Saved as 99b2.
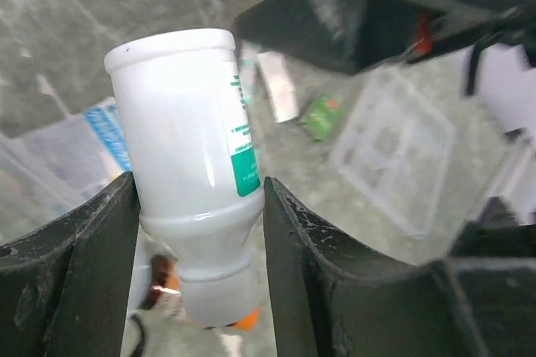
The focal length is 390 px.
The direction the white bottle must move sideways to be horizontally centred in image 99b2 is right.
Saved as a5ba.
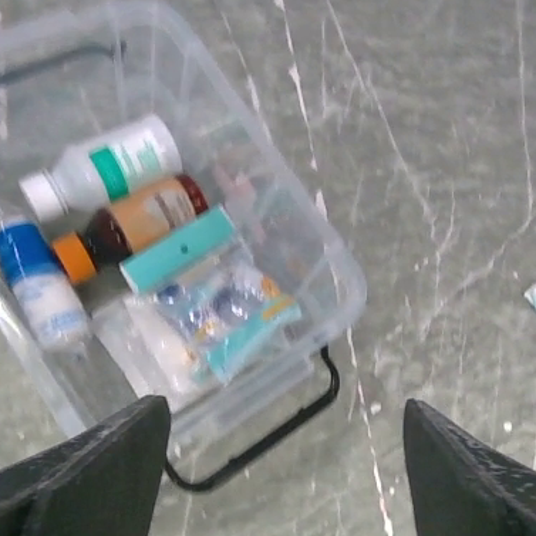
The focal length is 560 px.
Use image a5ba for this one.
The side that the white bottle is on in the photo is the left.
